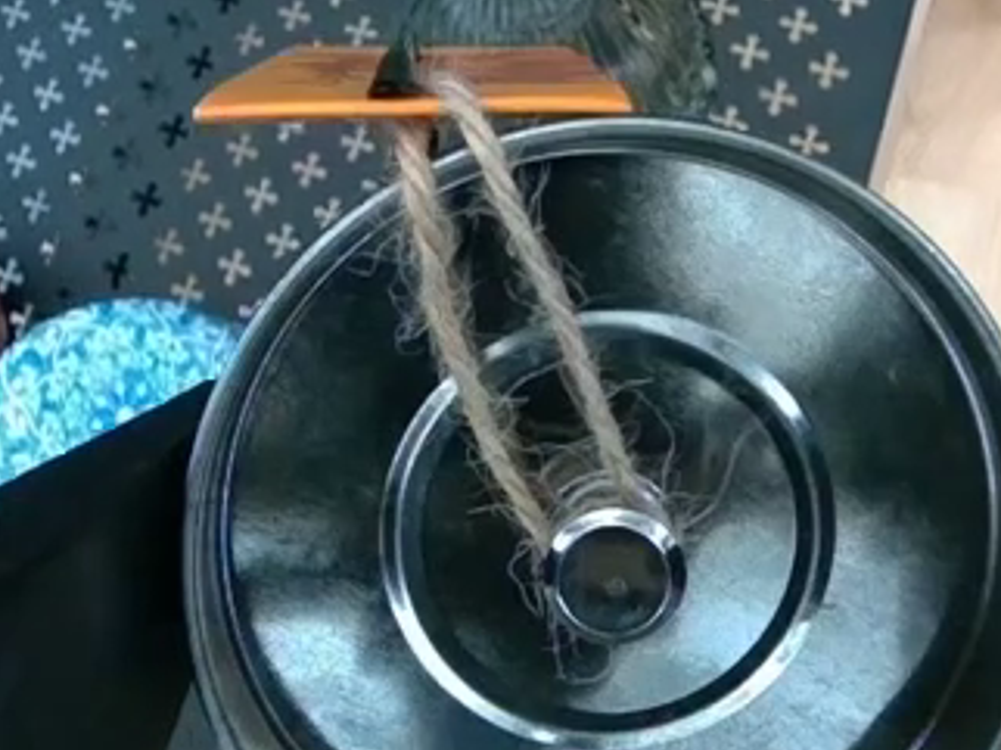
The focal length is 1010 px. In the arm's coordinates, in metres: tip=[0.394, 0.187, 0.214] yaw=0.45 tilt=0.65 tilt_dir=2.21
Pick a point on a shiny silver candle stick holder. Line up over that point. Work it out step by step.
Shiny silver candle stick holder: pixel (617, 496)
Spot straight below the gripper: (589, 428)
Gap right in the image ≈ 0.003 m
Gap up in the image ≈ -0.008 m
Image right, in the arm's axes = (cos(yaw), sin(yaw)) = (cos(0.45), sin(0.45)) = (0.900, 0.435)
Image up, in the arm's axes = (-sin(yaw), cos(yaw)) = (-0.435, 0.900)
Move = gap right × image right + gap up × image up = 0.003 × (0.900, 0.435) + (-0.008) × (-0.435, 0.900) = (0.006, -0.006) m
New position = tip + move = (0.394, 0.187) + (0.006, -0.006) = (0.400, 0.181) m
Distance to move = √(0.006² + (-0.006)²) = 0.008 m
Lined up before the move (within 0.02 m)? 0.008 < 0.02, so yes
